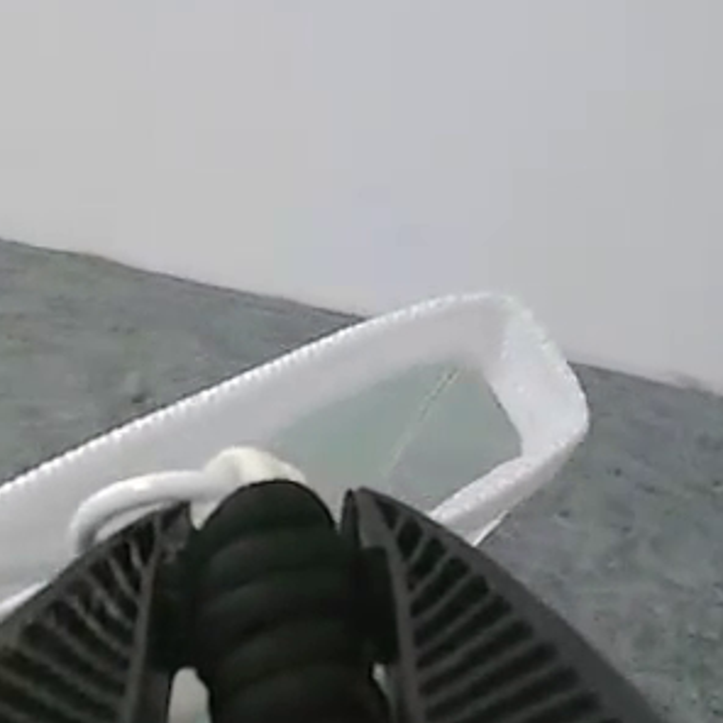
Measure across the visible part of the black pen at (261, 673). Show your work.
Actual span ≈ 1.7 cm
Edge pixels: (200, 678), (375, 666)
Span in the image = √((375 - 200)² + (678 - 666)²) = 175 px
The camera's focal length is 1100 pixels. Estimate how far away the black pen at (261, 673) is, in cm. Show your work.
Depth = focal length × actual span / span in the image = 1100 × 1.7 / 175 = 10.7 cm
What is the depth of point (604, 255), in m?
0.481
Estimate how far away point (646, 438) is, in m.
0.450
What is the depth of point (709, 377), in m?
0.491
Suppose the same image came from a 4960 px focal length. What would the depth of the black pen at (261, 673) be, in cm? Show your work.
Depth = focal length × actual span / span in the image = 4960 × 1.7 / 175 = 48.2 cm
